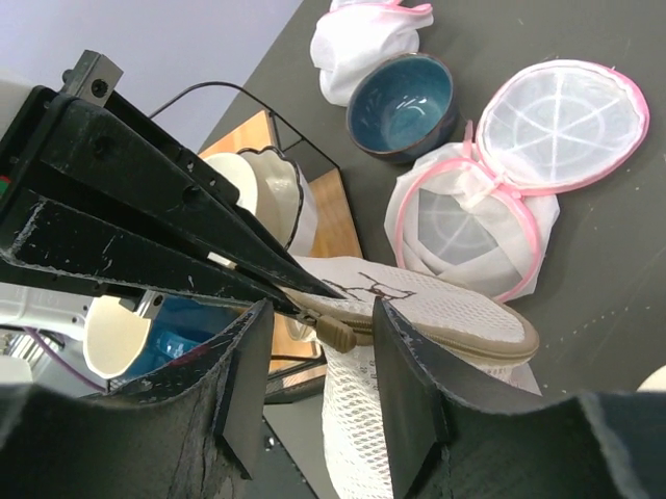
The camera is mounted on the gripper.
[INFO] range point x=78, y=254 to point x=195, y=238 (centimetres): 3.7
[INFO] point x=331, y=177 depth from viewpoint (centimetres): 58.4
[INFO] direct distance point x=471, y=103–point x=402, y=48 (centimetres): 11.5
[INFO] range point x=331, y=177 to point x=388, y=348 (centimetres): 49.5
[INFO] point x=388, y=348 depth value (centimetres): 10.8
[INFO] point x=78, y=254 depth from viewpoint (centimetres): 12.5
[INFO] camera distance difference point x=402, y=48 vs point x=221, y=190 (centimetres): 33.0
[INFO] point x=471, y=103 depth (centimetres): 51.6
